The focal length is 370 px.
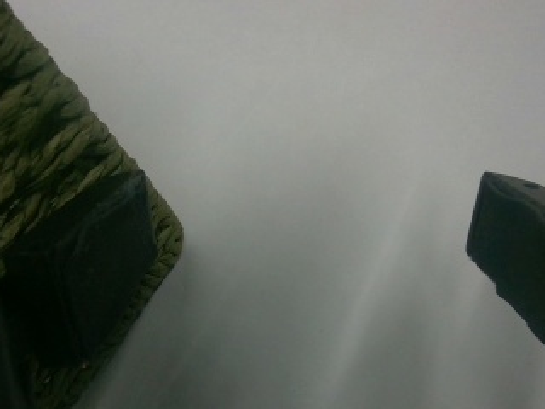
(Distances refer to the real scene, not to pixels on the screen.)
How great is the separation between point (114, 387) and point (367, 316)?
80 mm

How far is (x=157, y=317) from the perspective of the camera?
0.121 meters

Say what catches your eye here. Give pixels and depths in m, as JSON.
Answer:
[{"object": "basket", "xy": [2, 144], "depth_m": 0.064}]

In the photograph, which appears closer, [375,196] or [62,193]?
[62,193]

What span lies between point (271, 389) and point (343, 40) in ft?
0.508

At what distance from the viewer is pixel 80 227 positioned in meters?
0.064

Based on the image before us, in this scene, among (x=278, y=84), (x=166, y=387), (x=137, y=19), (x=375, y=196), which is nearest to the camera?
(x=166, y=387)

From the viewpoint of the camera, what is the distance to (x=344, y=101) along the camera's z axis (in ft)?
0.516

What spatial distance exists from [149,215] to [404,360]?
0.274 ft

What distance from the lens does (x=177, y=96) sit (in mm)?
167

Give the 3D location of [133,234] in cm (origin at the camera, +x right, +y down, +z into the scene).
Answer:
(-2.9, 0.6, 7.9)

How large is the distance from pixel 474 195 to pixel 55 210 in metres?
0.130

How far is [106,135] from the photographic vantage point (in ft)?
0.266

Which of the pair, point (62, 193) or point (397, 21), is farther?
point (397, 21)

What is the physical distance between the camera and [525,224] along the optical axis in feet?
0.243

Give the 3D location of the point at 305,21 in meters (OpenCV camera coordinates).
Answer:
(0.017, -0.094, 0.187)

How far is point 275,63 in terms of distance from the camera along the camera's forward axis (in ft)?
0.566

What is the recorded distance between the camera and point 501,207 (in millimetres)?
81
